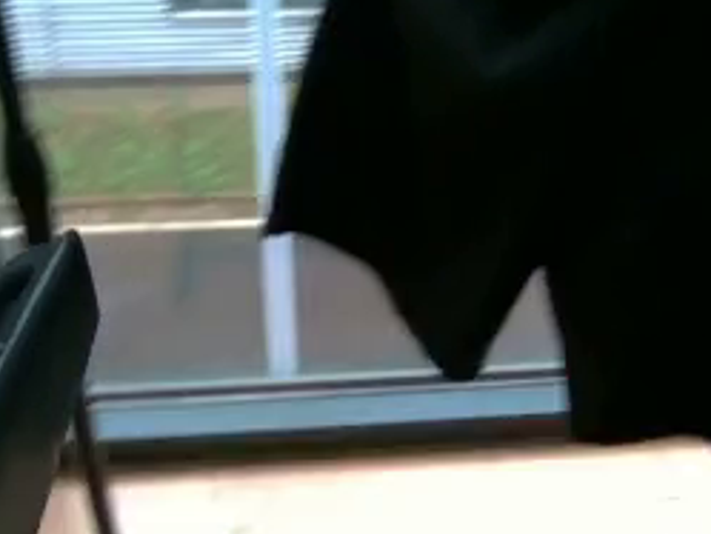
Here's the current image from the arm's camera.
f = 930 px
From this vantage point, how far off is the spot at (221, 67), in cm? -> 124 cm.
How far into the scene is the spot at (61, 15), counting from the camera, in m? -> 1.19 m.
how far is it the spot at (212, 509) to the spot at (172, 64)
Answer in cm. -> 70 cm.
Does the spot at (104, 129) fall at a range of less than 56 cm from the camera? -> No.
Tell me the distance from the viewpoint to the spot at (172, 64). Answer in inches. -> 49 in.
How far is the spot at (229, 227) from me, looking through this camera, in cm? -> 140 cm.
